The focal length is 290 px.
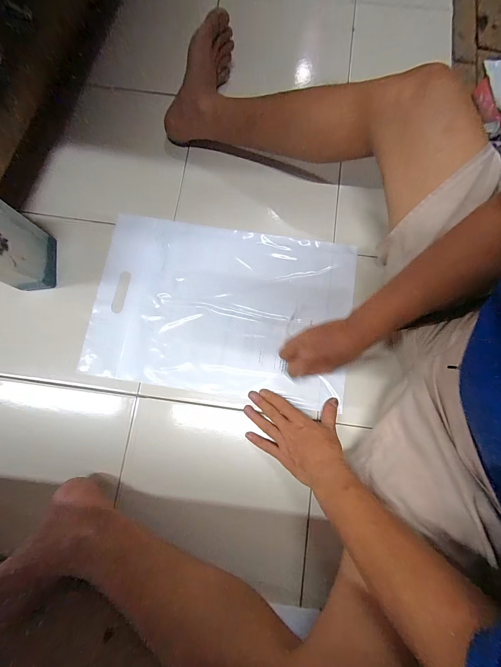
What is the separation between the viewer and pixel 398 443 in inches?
14.56

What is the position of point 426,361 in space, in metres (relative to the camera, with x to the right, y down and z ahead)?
(0.233, 0.037, 0.379)

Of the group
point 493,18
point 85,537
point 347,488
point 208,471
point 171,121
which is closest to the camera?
point 347,488

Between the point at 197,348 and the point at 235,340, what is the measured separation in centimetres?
6.7

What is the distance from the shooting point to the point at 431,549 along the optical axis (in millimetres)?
258

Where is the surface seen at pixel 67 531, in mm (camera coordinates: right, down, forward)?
(-242, 262, 378)

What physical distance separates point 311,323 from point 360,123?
30.4 centimetres

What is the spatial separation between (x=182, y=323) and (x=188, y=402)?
0.444 feet

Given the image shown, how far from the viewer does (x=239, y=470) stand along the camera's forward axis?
1.527 feet

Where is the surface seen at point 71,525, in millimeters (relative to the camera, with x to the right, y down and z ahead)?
(-238, 256, 381)

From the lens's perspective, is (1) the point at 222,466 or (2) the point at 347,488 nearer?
(2) the point at 347,488

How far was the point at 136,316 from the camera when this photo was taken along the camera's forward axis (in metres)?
0.500

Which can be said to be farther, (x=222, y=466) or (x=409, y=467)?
(x=222, y=466)

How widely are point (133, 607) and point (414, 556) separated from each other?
1.058ft

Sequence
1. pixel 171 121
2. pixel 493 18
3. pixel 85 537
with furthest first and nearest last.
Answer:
1. pixel 493 18
2. pixel 171 121
3. pixel 85 537

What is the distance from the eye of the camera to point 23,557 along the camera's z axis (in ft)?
1.192

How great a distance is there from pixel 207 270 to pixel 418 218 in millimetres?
332

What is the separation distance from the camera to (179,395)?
477 mm

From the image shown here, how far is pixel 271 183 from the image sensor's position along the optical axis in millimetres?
553

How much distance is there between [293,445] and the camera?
1.364 feet

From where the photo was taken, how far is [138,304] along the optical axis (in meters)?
0.503

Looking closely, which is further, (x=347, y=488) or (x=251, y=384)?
(x=251, y=384)

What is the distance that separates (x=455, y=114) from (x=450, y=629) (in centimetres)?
51.6
